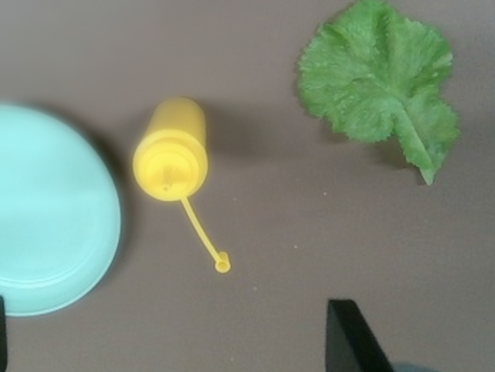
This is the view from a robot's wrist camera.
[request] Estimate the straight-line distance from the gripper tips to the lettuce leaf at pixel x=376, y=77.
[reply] 345 mm
